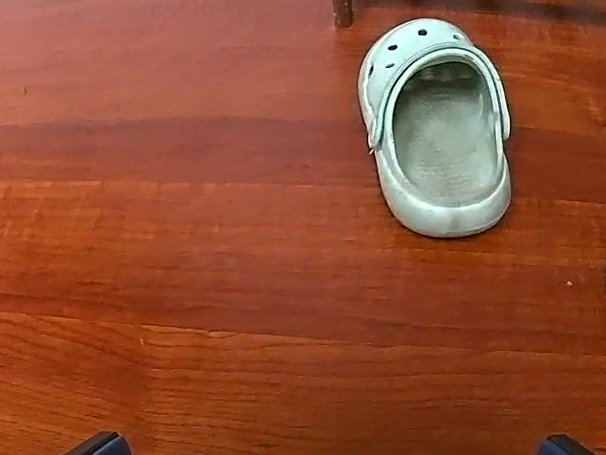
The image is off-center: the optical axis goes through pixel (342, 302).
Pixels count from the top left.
[request] Please state where the mint green clog is relative to the camera as three numbers (x, y, z) in cm, using axes x right, y down, z forward.
[reply] (6.1, -9.3, 36.0)
